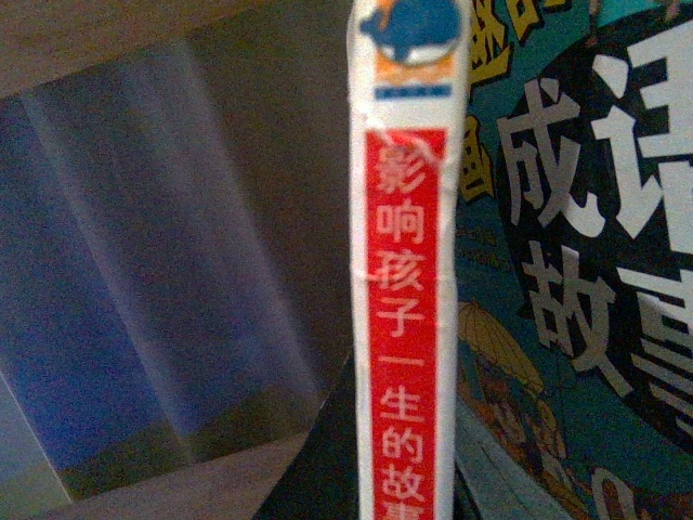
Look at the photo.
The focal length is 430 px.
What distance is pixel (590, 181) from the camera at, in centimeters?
roughly 9.7 centimeters
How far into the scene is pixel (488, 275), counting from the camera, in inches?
roughly 6.5 inches
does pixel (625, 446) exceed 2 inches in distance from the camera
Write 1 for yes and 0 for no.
1
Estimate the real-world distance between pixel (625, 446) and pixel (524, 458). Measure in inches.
roughly 3.1 inches
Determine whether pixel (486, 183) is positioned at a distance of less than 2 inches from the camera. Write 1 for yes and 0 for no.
0
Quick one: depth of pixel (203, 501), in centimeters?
roughly 33.3 centimeters
